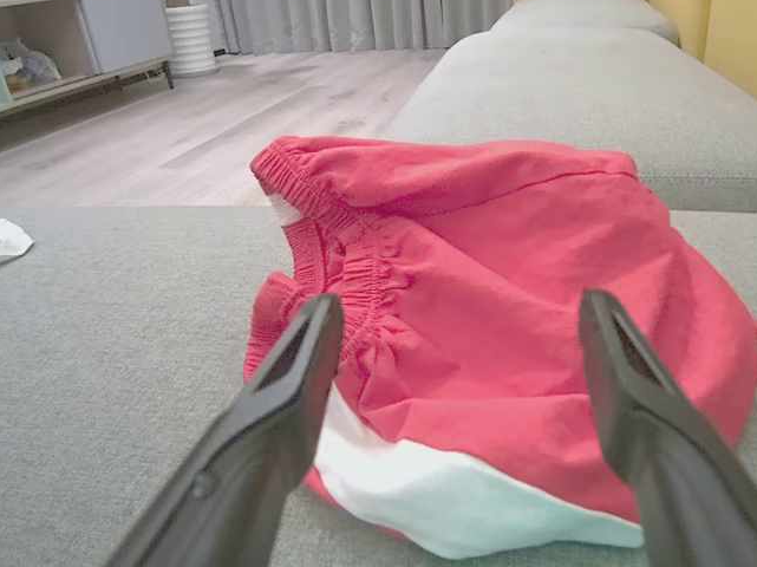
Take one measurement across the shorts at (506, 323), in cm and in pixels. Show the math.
Real size ≈ 16.6 cm
Endpoints: (501, 552), (511, 142)
Apparent size = √((511 - 501)² + (552 - 142)²) = 410 px
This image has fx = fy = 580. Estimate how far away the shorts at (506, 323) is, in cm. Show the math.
Distance = focal length × real size / apparent size = 580 × 16.6 / 410 = 23.5 cm
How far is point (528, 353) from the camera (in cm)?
22.7
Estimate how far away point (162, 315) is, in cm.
32.3
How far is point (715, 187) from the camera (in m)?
0.608
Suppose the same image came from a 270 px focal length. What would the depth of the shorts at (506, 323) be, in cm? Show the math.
Distance = focal length × real size / apparent size = 270 × 16.6 / 410 = 10.9 cm
